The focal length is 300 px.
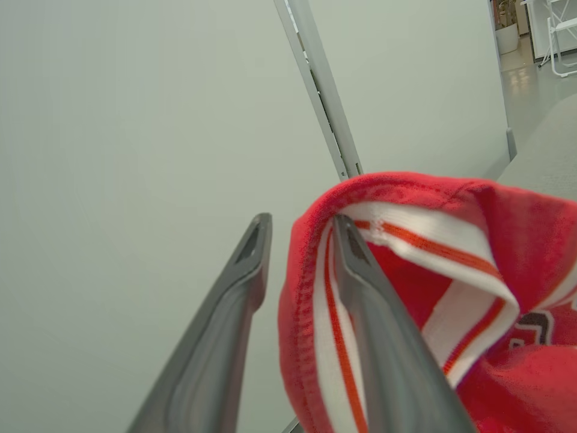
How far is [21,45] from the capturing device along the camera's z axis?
0.330 meters

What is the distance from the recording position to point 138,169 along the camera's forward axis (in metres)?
0.423

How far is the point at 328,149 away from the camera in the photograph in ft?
2.085

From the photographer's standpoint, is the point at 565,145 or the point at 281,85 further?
the point at 565,145

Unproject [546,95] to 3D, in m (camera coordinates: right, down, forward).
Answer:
(1.902, -0.890, 2.033)

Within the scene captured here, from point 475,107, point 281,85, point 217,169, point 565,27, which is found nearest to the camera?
point 217,169

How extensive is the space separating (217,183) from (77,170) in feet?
0.642

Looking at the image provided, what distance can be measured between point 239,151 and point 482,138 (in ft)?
3.100

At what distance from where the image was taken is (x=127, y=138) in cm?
41.1

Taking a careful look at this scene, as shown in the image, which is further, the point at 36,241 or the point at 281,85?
the point at 281,85

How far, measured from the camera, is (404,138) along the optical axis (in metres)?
0.774

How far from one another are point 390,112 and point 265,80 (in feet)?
1.198

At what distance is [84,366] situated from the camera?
1.321 feet

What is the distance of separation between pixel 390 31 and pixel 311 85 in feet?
1.013

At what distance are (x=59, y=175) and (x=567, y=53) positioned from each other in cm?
371.9

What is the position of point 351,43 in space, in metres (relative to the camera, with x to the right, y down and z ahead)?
(0.143, -0.391, 0.644)

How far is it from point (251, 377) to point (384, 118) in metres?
0.654

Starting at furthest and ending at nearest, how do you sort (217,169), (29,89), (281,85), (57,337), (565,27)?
(565,27) → (281,85) → (217,169) → (57,337) → (29,89)

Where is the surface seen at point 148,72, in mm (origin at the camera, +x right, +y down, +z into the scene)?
(-203, -210, 419)

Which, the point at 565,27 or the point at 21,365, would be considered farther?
the point at 565,27

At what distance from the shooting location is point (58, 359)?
0.384 m

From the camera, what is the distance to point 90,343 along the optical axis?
15.97 inches

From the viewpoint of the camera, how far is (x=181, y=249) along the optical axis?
1.544ft
